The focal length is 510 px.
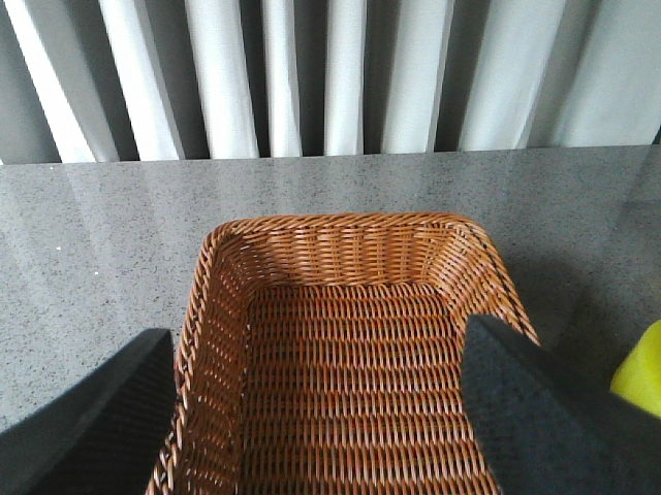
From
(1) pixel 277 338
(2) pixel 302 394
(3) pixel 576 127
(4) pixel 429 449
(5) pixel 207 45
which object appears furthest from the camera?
(3) pixel 576 127

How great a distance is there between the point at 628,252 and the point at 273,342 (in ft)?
1.215

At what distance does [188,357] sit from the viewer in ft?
1.103

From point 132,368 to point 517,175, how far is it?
0.606 metres

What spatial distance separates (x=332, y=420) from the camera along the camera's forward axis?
0.359 meters

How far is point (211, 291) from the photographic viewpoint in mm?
395

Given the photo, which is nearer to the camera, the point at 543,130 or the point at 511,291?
the point at 511,291

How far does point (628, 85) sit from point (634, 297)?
29.8 cm

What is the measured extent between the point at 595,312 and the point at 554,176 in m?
0.222

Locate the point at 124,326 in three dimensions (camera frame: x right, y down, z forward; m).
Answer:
(-0.178, 0.088, 0.439)

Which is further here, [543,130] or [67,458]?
[543,130]

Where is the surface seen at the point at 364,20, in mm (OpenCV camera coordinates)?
(36, -224, 556)

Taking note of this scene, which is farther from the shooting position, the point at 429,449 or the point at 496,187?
the point at 496,187

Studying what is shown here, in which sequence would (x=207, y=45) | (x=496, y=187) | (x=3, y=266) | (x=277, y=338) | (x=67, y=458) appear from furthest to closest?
(x=496, y=187) > (x=207, y=45) > (x=3, y=266) > (x=277, y=338) > (x=67, y=458)

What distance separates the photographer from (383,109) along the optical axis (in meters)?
0.641

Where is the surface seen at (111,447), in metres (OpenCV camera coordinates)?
(-0.034, 0.034, 0.078)

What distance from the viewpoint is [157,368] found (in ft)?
0.319

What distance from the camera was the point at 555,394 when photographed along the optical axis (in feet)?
0.254

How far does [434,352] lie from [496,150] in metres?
0.365

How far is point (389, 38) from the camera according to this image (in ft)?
1.909

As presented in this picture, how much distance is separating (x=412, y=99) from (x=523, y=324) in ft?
1.139

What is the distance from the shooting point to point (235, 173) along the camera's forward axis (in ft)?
2.061

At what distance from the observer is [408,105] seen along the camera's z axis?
62.7cm
